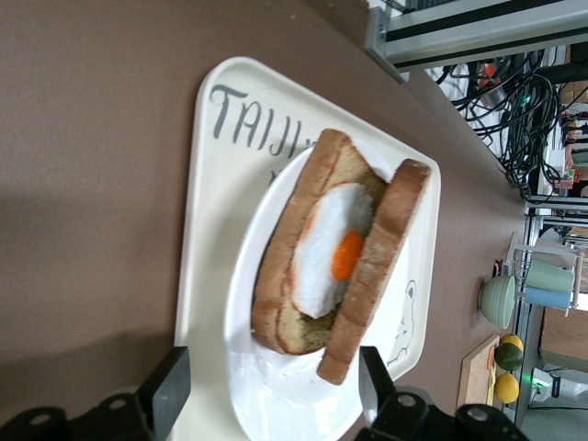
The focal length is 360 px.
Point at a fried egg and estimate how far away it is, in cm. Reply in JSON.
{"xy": [337, 225], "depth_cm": 20.4}
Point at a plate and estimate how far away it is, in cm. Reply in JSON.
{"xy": [282, 401], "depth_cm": 24.3}
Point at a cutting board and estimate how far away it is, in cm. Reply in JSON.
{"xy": [479, 367], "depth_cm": 80.1}
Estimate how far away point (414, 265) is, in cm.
45.8
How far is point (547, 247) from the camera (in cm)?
102.3
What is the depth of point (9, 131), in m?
0.131
